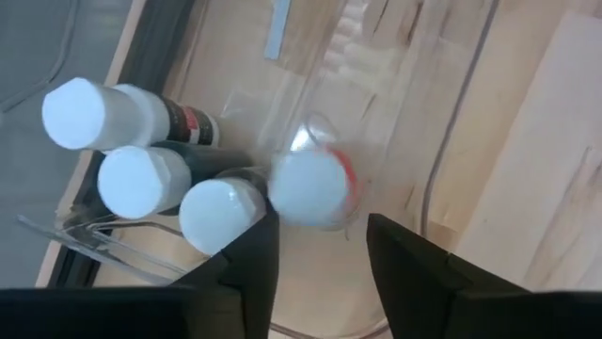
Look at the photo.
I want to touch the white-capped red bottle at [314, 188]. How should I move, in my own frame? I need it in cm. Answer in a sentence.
To bring the fingertips to the white-capped red bottle at [314, 188], the gripper must move 0.6 cm left, 1.7 cm up and 0.5 cm back.

